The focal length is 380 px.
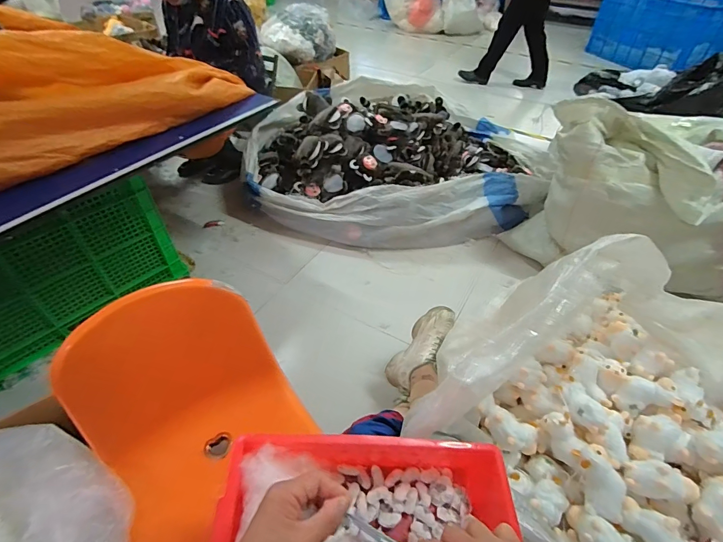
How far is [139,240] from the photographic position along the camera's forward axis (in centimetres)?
118.5

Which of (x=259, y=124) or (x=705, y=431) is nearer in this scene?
(x=705, y=431)

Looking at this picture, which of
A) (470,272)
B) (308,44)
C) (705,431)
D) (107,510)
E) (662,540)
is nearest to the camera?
(107,510)

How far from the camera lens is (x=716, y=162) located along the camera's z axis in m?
1.124

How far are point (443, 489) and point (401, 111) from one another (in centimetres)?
154.2

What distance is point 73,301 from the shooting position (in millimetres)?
1098

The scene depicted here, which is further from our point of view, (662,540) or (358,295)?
(358,295)

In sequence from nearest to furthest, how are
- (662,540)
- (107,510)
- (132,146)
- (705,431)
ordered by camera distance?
(107,510)
(662,540)
(705,431)
(132,146)

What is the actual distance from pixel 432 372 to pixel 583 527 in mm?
403

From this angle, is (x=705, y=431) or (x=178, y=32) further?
(x=178, y=32)

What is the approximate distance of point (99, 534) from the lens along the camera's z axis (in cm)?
54.2

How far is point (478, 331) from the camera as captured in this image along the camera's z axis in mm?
938

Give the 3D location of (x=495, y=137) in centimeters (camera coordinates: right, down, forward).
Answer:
(64.4, -64.0, 182.2)

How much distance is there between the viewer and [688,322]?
3.007 ft

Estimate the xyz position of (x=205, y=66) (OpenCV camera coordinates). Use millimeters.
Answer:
(-453, -598, 1105)

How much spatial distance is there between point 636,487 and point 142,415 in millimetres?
930

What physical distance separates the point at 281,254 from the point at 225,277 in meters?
0.226

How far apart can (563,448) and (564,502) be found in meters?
0.098

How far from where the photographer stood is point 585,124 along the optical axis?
1.194 m

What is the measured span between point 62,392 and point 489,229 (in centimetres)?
142.7

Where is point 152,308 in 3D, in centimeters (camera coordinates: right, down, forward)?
(-31.5, 5.6, 57.2)

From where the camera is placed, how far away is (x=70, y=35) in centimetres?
79.3

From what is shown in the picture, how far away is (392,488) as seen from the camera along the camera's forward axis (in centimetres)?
54.4
